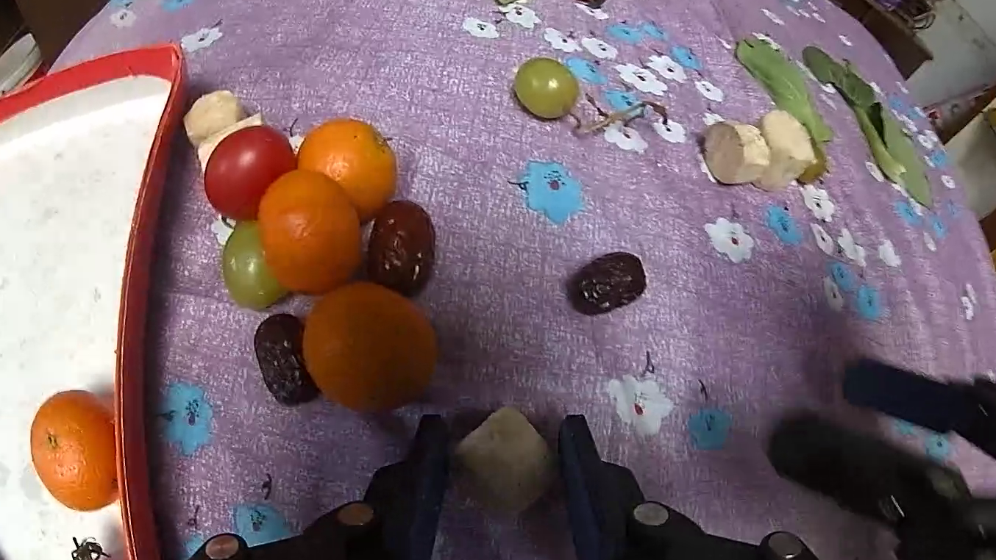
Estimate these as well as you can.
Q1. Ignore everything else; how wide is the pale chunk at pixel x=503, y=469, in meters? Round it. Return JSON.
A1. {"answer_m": 0.02}

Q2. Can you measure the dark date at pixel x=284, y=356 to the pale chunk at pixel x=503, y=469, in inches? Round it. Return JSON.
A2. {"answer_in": 3}

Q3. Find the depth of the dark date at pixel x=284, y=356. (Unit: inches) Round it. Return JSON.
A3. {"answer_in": 5}

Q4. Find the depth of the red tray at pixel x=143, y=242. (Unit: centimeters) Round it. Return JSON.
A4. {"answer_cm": 11}

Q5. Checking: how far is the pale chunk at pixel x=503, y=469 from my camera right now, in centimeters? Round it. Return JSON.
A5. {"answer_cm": 11}

